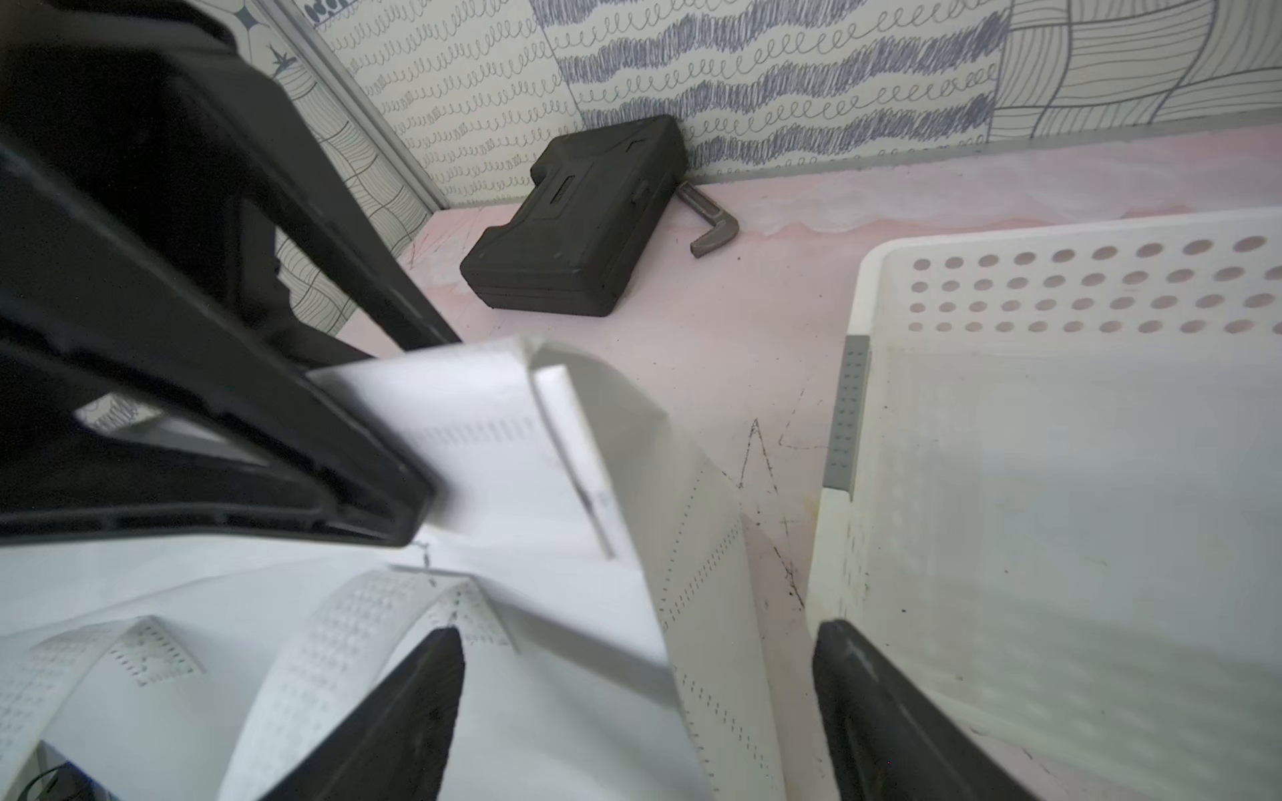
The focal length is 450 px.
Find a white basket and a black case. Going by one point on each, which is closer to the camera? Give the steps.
White basket: pixel (1048, 538), depth: about 22.2 cm
Black case: pixel (558, 259), depth: about 42.0 cm
Depths: 22.2 < 42.0
Closer to the camera: white basket
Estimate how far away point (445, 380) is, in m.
0.072
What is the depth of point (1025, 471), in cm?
24.0
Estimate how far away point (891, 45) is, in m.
0.370
